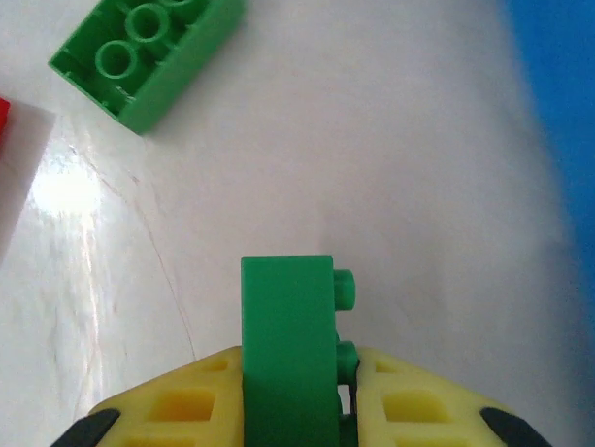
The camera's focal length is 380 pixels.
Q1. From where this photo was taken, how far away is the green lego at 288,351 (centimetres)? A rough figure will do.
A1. 8cm

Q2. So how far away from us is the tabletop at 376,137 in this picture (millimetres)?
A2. 147mm

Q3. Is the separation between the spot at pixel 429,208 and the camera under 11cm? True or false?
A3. false

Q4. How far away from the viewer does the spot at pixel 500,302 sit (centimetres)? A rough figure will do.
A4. 14cm

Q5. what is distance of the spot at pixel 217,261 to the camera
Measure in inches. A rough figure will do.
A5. 6in

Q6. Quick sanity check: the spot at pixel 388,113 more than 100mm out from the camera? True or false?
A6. true

